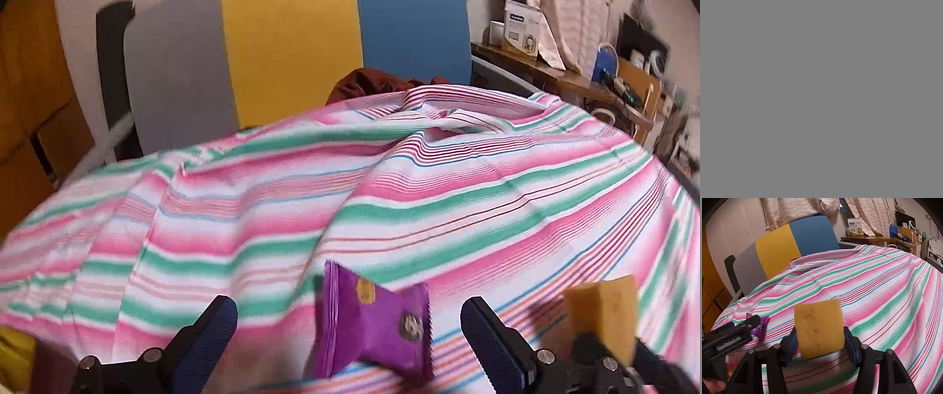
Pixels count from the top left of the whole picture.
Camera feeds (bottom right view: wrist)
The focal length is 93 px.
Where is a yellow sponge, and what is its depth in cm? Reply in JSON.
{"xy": [819, 327], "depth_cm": 10.2}
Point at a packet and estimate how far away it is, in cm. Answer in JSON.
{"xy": [761, 327], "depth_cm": 15.5}
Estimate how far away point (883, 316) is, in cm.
12.2
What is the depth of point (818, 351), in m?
0.095
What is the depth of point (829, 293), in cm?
19.9
